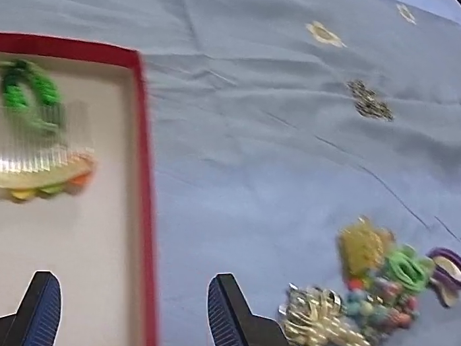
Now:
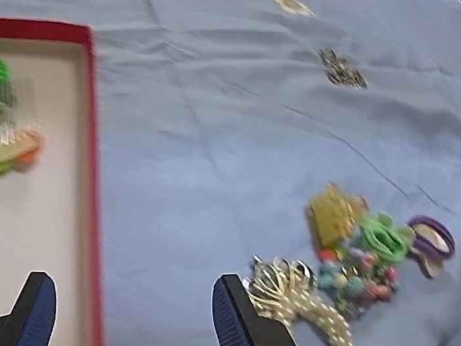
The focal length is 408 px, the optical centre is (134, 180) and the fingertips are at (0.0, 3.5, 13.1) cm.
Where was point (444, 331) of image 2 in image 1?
out of view
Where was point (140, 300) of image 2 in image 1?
[184, 323]
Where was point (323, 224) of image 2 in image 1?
[353, 255]
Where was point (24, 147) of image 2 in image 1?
[77, 170]
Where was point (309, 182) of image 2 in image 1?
[340, 214]
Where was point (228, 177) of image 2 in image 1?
[266, 207]
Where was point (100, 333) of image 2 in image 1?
out of view
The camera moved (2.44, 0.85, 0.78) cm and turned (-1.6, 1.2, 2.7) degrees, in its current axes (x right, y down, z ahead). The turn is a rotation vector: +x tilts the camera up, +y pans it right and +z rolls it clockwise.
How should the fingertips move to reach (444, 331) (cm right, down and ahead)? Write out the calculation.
Match in image 1: out of view, so can't triangulate
Depth ≈ 22.6 cm
Right of the camera ≈ 23.5 cm
Down from the camera ≈ 11.4 cm
From the fingertips = (right, down, depth) - fingertips = (23.5, 11.4, 22.6) - (0.0, 3.5, 13.1) = (23.5, 7.9, 9.5) cm
Would the fingertips close on that exact spot? no
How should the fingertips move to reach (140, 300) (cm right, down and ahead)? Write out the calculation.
Match in image 1: (184, 323)
Lens distortion: too large to triangulate
Depth ≈ 20.9 cm
Right of the camera ≈ 0.3 cm
Down from the camera ≈ 6.3 cm
From the fingertips = (right, down, depth) - fingertips = (0.3, 6.3, 20.9) - (0.0, 3.5, 13.1) = (0.3, 2.8, 7.8) cm
Would the fingertips close on that exact spot? no
